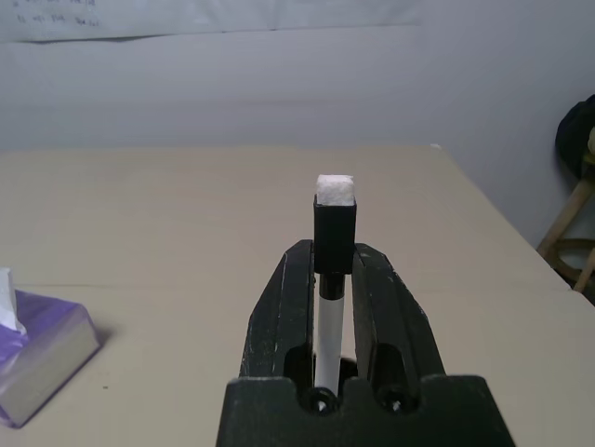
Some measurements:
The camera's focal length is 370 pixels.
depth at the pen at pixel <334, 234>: 0.117 m
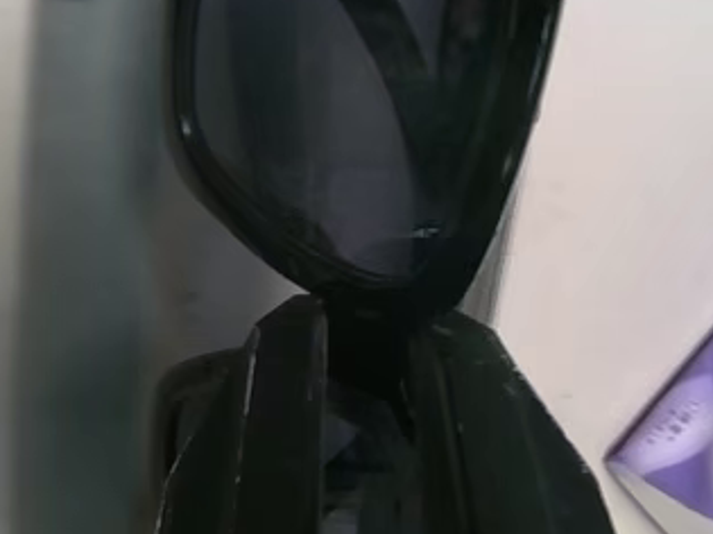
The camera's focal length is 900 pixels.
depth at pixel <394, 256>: 0.120 m
